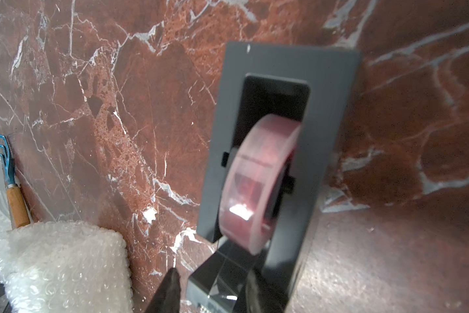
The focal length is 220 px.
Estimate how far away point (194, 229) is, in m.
0.181
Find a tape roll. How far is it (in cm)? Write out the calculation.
Pixel: (267, 147)
Endpoints: (227, 175), (277, 188)
Apparent size = sqrt((277 - 227)**2 + (188 - 175)**2) = 52 px
Real size ~ 1.6 cm
Distance from the camera = focal length * real size / apparent size = 220 * 1.6 / 52 = 6.8 cm
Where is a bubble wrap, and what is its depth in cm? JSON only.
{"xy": [62, 265], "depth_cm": 18.8}
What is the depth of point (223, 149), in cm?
9.1
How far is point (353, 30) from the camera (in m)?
0.103
